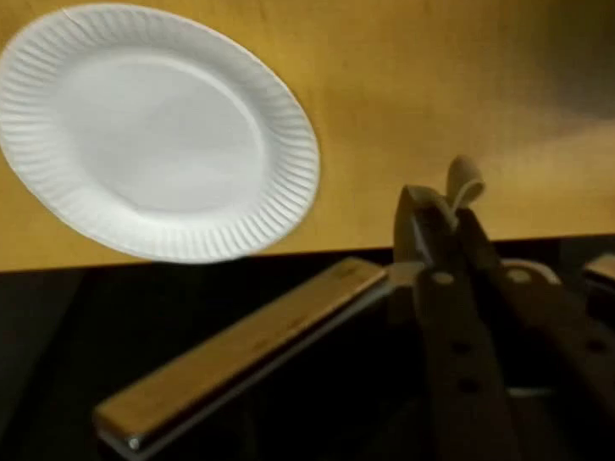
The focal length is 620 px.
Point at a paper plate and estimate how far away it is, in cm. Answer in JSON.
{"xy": [155, 134], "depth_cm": 43.0}
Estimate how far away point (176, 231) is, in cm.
48.7
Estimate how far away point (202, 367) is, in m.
0.098
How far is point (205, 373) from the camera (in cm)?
9.7
